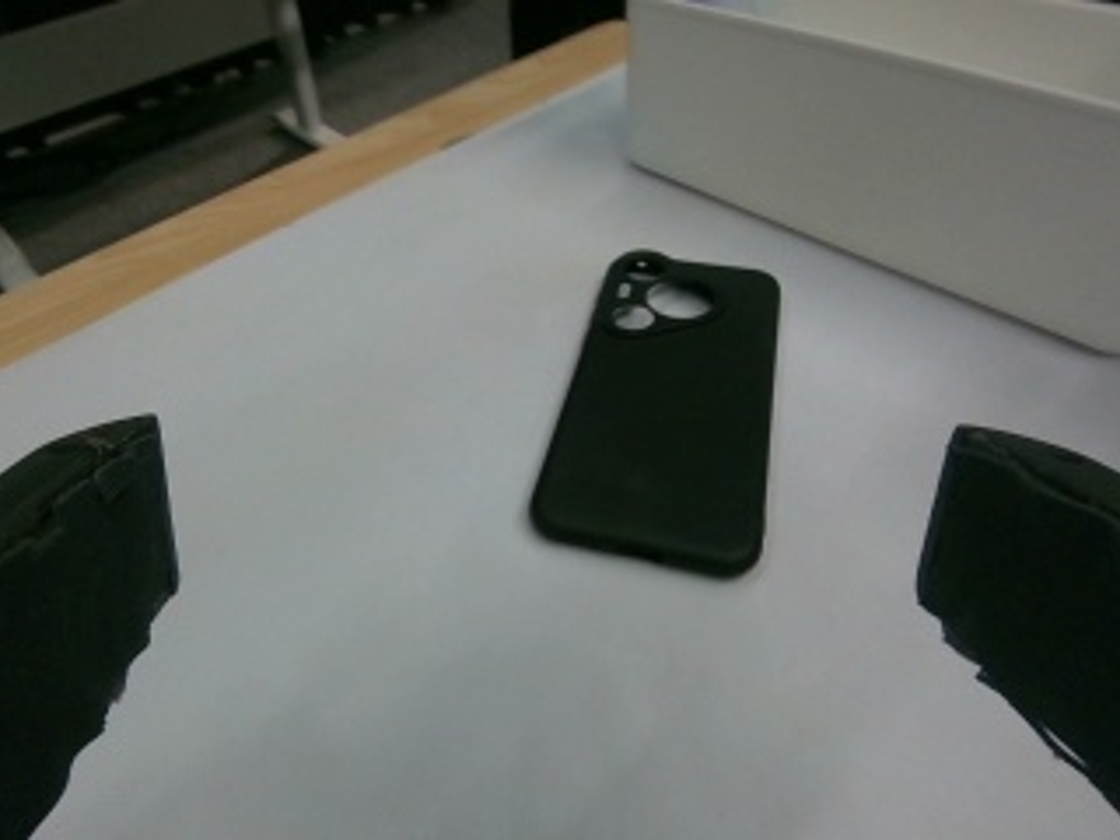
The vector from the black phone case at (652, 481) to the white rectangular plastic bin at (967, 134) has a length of 19 cm.
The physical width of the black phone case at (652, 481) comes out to 7 cm.
